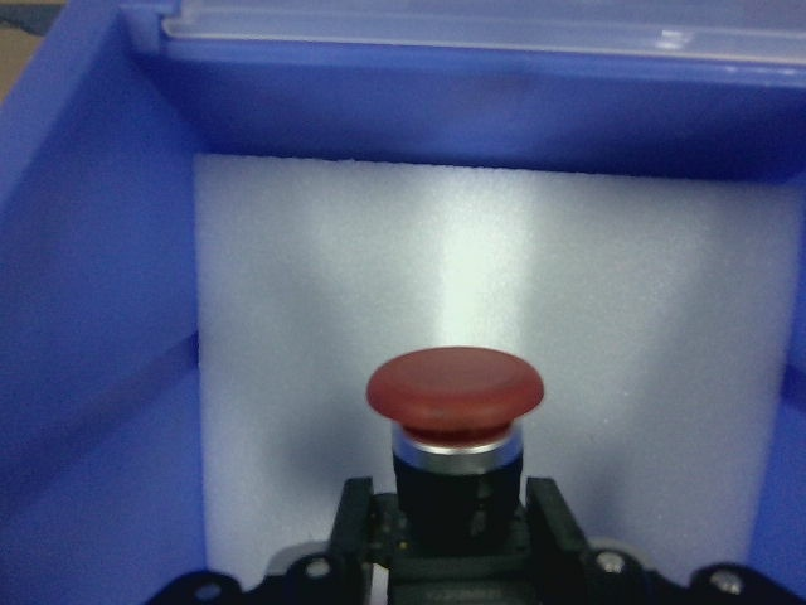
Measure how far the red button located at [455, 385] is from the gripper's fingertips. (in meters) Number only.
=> 0.044
